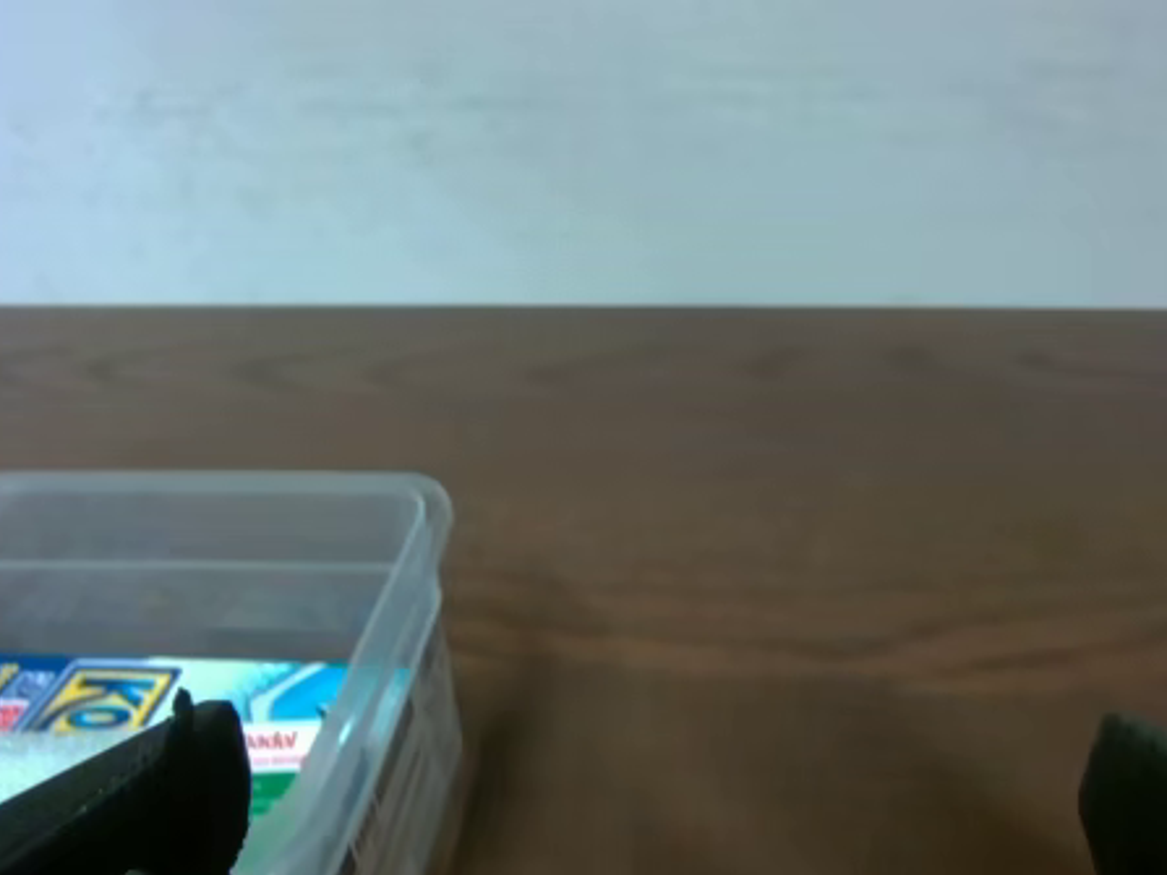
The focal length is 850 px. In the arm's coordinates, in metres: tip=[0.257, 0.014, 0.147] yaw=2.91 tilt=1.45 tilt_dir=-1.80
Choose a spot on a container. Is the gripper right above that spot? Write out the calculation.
Container: at (262, 565)
Where the gripper would land: below the image
Error right in the image ≈ -0.136 m
Error up in the image ≈ 0.152 m
Image right, in the arm's axes = (cos(yaw), sin(yaw)) = (cos(2.91), sin(2.91)) = (-0.973, 0.230)
Image up, in the arm's axes = (-sin(yaw), cos(yaw)) = (-0.230, -0.973)
Move = error right · image right + error up · image up = -0.136 · (-0.973, 0.230) + 0.152 · (-0.230, -0.973) = (0.097, -0.179) m
Target = tip + move = (0.257, 0.014) + (0.097, -0.179) = (0.354, -0.165) m
Distance to move = √(0.097² + (-0.179)²) = 0.204 m
Lined up (within 0.02 m)? 0.204 ≥ 0.02, so no
